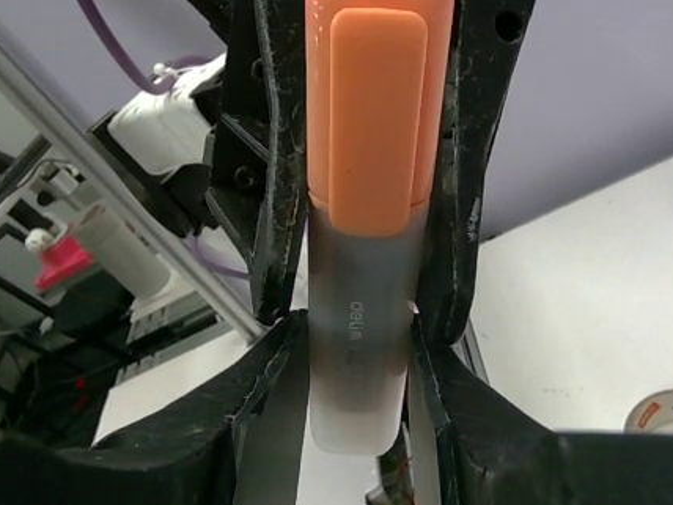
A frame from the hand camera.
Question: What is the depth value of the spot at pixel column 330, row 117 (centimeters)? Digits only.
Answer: 10.7

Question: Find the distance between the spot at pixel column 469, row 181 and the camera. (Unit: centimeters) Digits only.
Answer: 12.7

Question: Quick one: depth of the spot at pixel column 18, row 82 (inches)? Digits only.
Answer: 27.3

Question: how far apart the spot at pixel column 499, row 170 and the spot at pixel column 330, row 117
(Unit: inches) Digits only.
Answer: 29.4

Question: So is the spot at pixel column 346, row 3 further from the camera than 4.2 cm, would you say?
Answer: Yes.

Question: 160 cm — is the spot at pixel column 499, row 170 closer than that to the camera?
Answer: Yes.

